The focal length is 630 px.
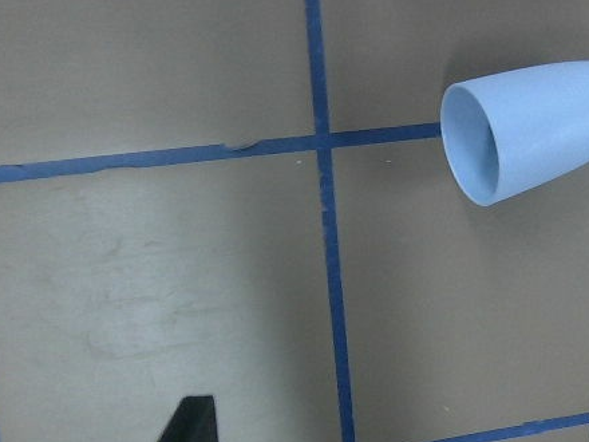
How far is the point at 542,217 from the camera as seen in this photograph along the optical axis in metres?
0.437

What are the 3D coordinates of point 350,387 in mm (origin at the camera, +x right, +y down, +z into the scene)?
(40, 121, 448)

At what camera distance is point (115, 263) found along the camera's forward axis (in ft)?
1.377

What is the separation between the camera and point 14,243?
1.355ft

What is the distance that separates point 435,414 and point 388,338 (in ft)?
0.241

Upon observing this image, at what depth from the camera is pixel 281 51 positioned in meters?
0.404

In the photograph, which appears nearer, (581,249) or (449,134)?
(449,134)

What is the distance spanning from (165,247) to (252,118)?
10.1 cm

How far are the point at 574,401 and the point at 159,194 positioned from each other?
13.61 inches

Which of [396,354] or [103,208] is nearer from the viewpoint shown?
[103,208]

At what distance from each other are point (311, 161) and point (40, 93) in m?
0.168

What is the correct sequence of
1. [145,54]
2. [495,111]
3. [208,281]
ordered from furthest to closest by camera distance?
1. [208,281]
2. [145,54]
3. [495,111]

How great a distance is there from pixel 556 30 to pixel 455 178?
0.120m

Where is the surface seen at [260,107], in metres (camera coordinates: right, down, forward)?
(-0.021, -0.072, 0.409)

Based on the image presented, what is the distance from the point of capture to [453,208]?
43.1cm

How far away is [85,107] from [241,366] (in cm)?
19.6

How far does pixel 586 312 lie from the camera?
452 mm

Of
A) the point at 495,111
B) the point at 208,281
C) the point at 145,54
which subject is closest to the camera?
the point at 495,111

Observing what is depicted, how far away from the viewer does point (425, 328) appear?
444 mm

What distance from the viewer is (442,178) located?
1.399ft

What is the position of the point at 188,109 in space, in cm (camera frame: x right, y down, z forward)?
(-6.6, -7.0, 40.6)

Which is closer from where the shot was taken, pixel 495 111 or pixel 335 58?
pixel 495 111

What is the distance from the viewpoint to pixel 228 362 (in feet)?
1.435
